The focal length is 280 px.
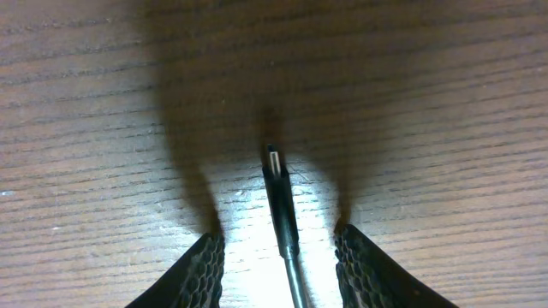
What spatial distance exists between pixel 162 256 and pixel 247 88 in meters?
0.067

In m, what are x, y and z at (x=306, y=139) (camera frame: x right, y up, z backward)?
(0.010, 0.004, -0.079)

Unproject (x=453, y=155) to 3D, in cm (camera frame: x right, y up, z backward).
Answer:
(5.5, -0.1, -8.3)

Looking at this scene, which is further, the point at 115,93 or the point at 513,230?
the point at 513,230

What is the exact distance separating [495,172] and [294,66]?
72 mm

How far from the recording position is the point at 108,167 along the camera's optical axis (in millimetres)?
81

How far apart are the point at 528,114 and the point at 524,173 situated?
0.021 m

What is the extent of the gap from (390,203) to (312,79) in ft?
0.159

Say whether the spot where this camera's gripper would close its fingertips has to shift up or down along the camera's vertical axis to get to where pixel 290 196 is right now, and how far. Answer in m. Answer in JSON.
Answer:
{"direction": "up", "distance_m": 0.021}

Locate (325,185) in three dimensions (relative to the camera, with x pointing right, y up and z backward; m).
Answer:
(0.017, -0.010, -0.086)

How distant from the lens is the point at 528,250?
0.333 ft

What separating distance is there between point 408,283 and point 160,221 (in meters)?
0.073

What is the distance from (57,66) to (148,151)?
3.0 centimetres

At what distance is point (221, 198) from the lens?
0.087 metres

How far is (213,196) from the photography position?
0.087 metres

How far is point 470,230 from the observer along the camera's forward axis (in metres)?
0.097

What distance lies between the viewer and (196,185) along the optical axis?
8.5 centimetres

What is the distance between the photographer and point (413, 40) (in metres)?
0.068

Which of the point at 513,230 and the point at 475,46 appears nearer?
the point at 475,46

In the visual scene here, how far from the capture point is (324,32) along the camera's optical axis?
0.219ft

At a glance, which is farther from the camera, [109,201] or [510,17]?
[109,201]

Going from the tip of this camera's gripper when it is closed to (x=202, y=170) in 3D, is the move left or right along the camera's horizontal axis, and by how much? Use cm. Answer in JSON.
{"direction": "left", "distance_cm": 2.0}

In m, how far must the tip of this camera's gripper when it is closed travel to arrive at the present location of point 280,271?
0.012

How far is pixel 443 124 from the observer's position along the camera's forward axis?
0.078m

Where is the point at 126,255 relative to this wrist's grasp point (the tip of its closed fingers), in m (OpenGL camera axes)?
(-0.051, -0.001, -0.002)
